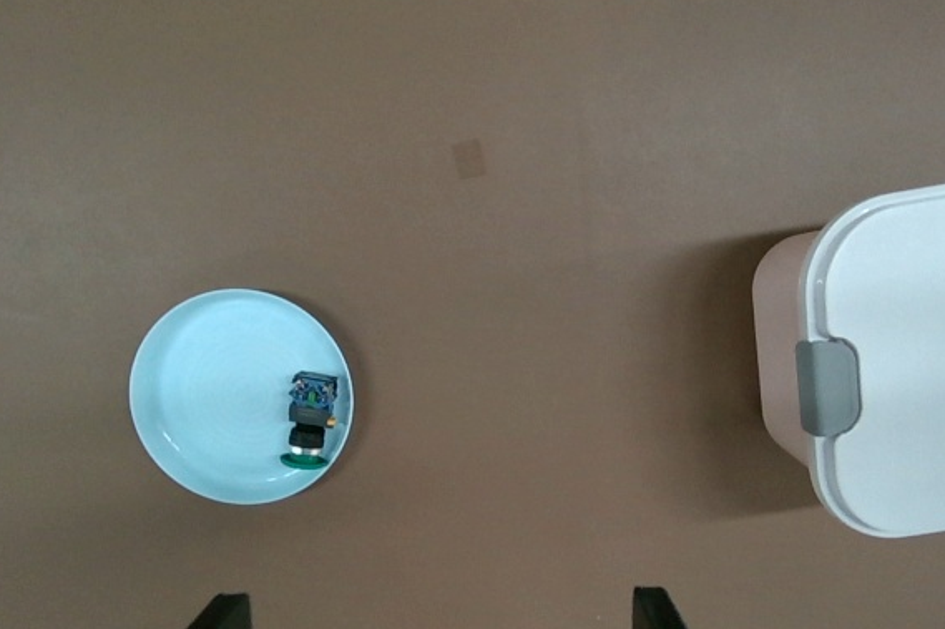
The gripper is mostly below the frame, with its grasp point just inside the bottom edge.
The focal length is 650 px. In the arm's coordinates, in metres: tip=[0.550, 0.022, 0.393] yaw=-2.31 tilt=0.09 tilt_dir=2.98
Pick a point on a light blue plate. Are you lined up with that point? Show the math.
Light blue plate: at (218, 362)
Going straight down, the gripper lands at: (453, 355)
Error right in the image ≈ -0.201 m
Error up in the image ≈ 0.001 m
Image right, in the arm's axes = (cos(yaw), sin(yaw)) = (cos(-2.31), sin(-2.31)) = (-0.674, -0.739)
Image up, in the arm's axes = (-sin(yaw), cos(yaw)) = (0.739, -0.674)
Move = error right × image right + error up × image up = -0.201 × (-0.674, -0.739) + 0.001 × (0.739, -0.674) = (0.136, 0.148) m
Target = tip + move = (0.550, 0.022) + (0.136, 0.148) = (0.686, 0.170) m
Distance to move = √(0.136² + 0.148²) = 0.201 m
Lined up (within 0.02 m)? 0.201 ≥ 0.02, so no
